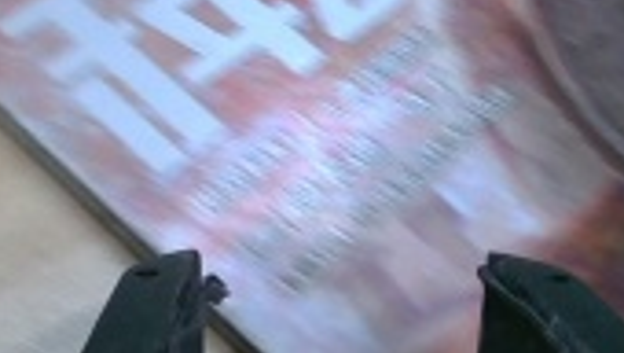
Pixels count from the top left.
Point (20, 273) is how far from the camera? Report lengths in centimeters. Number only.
11.5
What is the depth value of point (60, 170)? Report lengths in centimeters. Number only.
12.6
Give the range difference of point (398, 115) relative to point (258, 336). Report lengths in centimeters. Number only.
2.5
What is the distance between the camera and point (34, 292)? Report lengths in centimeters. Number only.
11.4
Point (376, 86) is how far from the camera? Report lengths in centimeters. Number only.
14.3
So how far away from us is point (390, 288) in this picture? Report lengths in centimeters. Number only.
12.5
